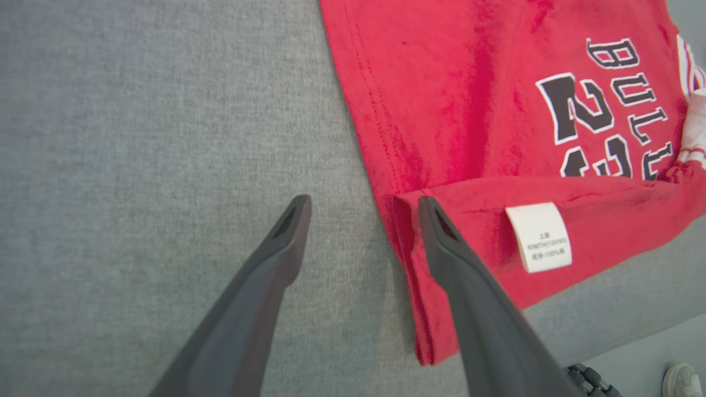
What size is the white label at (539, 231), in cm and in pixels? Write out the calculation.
Physical span ≈ 3.3 cm
Edge pixels: (531, 205), (551, 268)
Span in pixels = √((551 - 531)² + (268 - 205)²) = 66 px
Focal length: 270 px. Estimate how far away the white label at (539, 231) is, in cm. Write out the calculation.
Distance from the camera = focal length · physical span / span in pixels = 270 · 3.3 / 66 = 13.5 cm
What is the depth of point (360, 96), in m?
0.136
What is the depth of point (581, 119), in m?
0.181
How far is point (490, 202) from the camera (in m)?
0.140
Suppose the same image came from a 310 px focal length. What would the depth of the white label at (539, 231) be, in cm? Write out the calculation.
Distance from the camera = focal length · physical span / span in pixels = 310 · 3.3 / 66 = 15.5 cm
